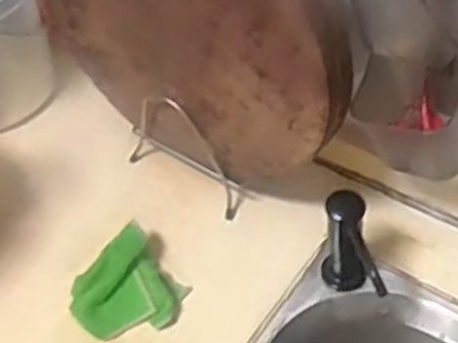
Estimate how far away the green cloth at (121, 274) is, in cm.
72.6
